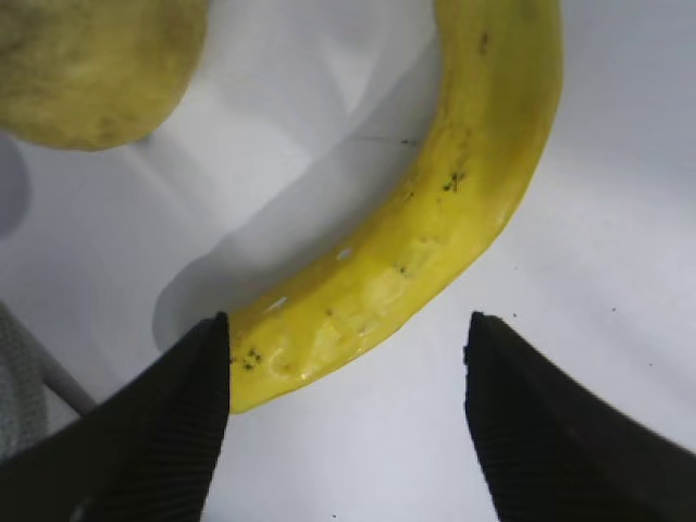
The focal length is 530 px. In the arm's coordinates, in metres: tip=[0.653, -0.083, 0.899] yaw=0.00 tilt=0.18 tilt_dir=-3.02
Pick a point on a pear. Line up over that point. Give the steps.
Pear: pixel (99, 65)
Going straight down, the gripper lands at: (370, 259)
Gap right in the image ≈ -0.066 m
Gap up in the image ≈ 0.056 m
Image right, in the arm's axes = (cos(yaw), sin(yaw)) = (cos(0.00), sin(0.00)) = (1.000, 0.000)
Image up, in the arm's axes = (-sin(yaw), cos(yaw)) = (0.000, 1.000)
Move = gap right * image right + gap up * image up = -0.066 * (1.000, 0.000) + 0.056 * (0.000, 1.000) = (-0.066, 0.056) m
New position = tip + move = (0.653, -0.083) + (-0.066, 0.056) = (0.587, -0.027) m
Length of the move = sqrt((-0.066)^2 + 0.056^2) = 0.087 m
Lined up before moving (within 0.02 m)? 0.087 >= 0.02, so no
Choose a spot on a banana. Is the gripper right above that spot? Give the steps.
Banana: pixel (435, 218)
Going straight down, the gripper lands at: (370, 259)
Gap right in the image ≈ 0.018 m
Gap up in the image ≈ 0.015 m
Image right, in the arm's axes = (cos(yaw), sin(yaw)) = (cos(0.00), sin(0.00)) = (1.000, 0.000)
Image up, in the arm's axes = (-sin(yaw), cos(yaw)) = (0.000, 1.000)
Move = gap right * image right + gap up * image up = 0.018 * (1.000, 0.000) + 0.015 * (0.000, 1.000) = (0.018, 0.015) m
New position = tip + move = (0.653, -0.083) + (0.018, 0.015) = (0.671, -0.068) m
Length of the move = sqrt(0.018^2 + 0.015^2) = 0.023 m
Lined up (within 0.02 m)? 0.023 >= 0.02, so no
